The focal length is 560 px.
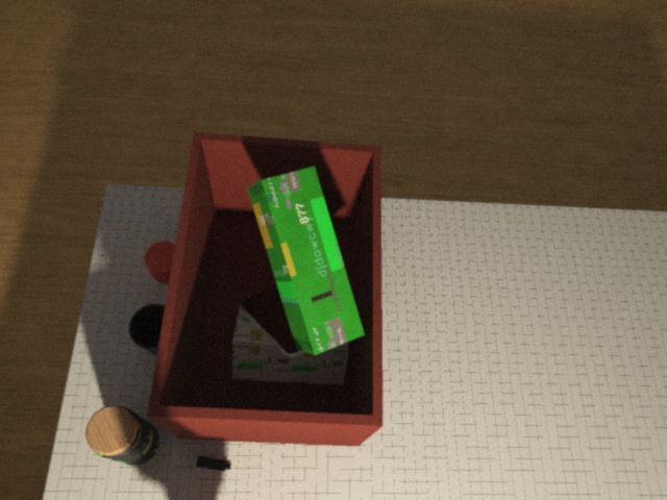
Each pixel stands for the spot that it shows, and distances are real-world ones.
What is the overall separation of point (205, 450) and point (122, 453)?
0.510 ft

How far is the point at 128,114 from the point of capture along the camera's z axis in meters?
1.893

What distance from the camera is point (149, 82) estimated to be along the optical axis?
1.957 meters

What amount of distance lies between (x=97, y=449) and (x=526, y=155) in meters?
1.720

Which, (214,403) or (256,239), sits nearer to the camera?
(214,403)

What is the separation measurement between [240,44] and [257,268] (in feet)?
4.609

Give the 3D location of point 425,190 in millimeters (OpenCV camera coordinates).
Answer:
(308, -200, 1871)

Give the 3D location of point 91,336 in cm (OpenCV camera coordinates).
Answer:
(-37.2, 13.4, 85.9)

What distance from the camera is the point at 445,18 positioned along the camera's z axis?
2.220 metres

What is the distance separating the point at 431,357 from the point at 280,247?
36.6 cm

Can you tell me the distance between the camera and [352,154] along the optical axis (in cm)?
79.0

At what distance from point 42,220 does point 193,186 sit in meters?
1.195

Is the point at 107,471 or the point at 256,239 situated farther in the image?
the point at 256,239

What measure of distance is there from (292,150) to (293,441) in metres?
0.408

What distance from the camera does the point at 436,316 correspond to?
3.030 ft

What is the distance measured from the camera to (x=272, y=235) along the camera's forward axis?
0.673 meters

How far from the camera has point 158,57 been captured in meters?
2.007

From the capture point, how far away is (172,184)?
179.3 centimetres

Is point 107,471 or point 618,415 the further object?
point 618,415

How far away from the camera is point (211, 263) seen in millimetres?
925

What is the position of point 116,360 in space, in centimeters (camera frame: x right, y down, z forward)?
(-32.9, 16.8, 84.7)
